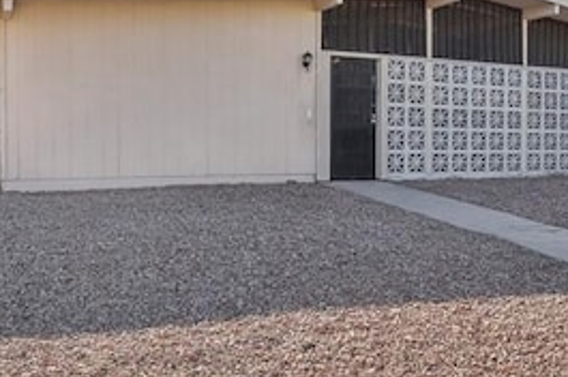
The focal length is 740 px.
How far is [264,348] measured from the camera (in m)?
4.16

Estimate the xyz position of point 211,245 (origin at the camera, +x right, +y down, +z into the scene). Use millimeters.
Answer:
(-588, 473, 6744)

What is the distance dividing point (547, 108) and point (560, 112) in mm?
348

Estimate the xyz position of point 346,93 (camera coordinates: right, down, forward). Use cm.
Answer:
(99, -151, 1154)

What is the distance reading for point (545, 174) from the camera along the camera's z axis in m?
13.1

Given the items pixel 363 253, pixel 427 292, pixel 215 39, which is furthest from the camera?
pixel 215 39

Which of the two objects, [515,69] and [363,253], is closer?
[363,253]

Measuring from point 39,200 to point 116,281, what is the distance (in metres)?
4.29

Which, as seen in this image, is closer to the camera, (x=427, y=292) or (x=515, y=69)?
(x=427, y=292)

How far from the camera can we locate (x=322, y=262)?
6.11 meters

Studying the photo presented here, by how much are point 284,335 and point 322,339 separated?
23 cm

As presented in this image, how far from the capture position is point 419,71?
1190 centimetres

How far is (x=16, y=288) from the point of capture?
550cm

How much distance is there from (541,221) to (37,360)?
5.82m

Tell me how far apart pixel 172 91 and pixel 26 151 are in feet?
6.48

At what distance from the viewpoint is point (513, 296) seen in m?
5.08

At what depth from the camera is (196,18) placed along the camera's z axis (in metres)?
10.8

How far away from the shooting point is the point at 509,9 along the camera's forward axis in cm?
1259

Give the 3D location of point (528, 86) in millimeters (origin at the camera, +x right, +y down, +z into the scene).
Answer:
(4472, -1859, 12878)

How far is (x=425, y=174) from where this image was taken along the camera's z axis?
1212cm

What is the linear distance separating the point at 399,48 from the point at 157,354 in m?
8.62

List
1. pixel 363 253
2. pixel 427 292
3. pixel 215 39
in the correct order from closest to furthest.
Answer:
1. pixel 427 292
2. pixel 363 253
3. pixel 215 39

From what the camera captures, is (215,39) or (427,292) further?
(215,39)
